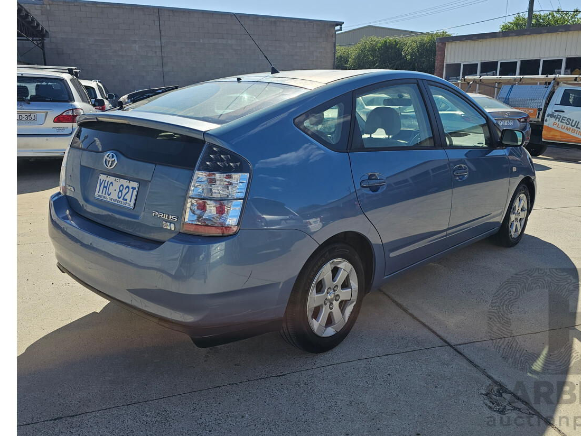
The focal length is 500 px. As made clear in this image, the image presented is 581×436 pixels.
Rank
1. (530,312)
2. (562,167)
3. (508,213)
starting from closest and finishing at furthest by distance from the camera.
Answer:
1. (530,312)
2. (508,213)
3. (562,167)

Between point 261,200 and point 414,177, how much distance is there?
1.29 meters

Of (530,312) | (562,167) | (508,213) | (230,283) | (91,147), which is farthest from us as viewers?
(562,167)

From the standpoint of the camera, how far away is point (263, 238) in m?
2.40

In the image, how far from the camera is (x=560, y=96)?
506 inches

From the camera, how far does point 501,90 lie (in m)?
14.3

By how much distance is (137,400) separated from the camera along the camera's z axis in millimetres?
2512

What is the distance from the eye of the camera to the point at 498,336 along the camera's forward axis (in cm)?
323

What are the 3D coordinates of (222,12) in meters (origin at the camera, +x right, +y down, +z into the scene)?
(-3.13, -9.38, 22.79)

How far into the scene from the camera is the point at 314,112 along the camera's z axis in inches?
110

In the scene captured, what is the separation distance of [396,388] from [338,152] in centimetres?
133

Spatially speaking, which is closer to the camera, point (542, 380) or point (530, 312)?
point (542, 380)

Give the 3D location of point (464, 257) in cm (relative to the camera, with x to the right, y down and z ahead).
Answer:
(168, 38, 471)

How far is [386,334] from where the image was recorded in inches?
127

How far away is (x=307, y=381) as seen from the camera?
2.71 meters

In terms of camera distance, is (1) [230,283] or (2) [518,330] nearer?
(1) [230,283]

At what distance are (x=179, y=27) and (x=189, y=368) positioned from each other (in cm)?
2222

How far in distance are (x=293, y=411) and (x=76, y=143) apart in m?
1.99

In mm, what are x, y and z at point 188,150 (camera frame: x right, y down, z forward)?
(-494, -325, 2417)

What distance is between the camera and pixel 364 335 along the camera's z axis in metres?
3.21

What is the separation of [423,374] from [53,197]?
247cm

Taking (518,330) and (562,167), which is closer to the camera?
(518,330)

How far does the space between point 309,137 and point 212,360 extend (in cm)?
141
